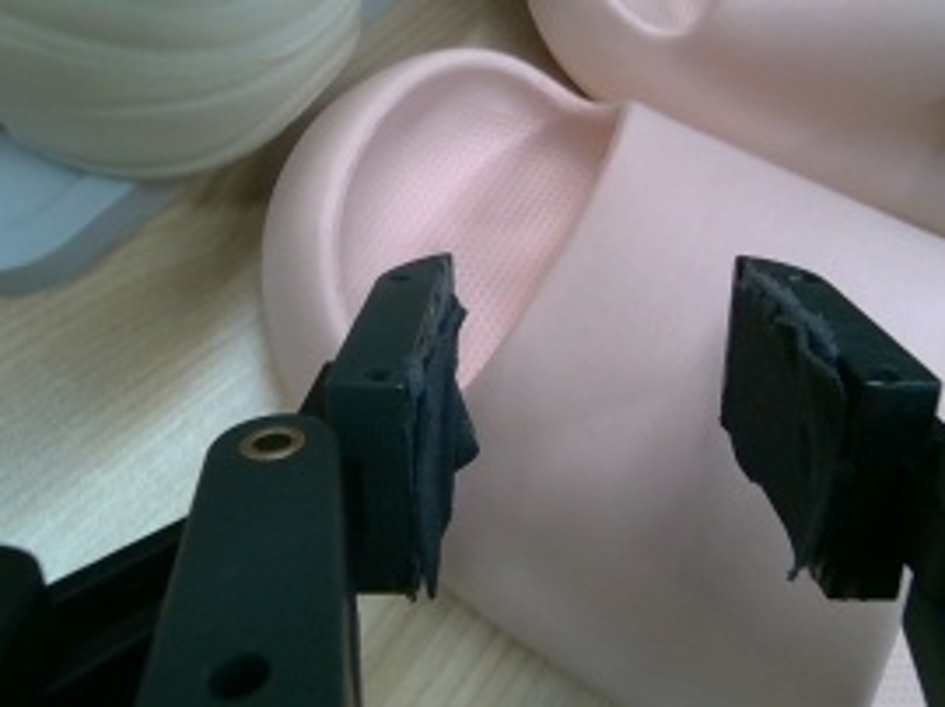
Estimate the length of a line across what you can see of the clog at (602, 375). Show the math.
Actual span ≈ 10.3 cm
Endpoints: (494, 620), (708, 136)
Span in pixels = sqrt((708 - 494)^2 + (620 - 136)^2) = 529 px
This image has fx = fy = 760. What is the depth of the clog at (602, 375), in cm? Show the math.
Distance = focal length * actual span / span in pixels = 760 * 10.3 / 529 = 14.8 cm
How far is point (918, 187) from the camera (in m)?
0.224
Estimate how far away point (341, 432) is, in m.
0.076
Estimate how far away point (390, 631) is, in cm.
15.5
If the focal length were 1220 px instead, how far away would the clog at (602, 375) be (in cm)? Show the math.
Distance = focal length * actual span / span in pixels = 1220 * 10.3 / 529 = 23.8 cm
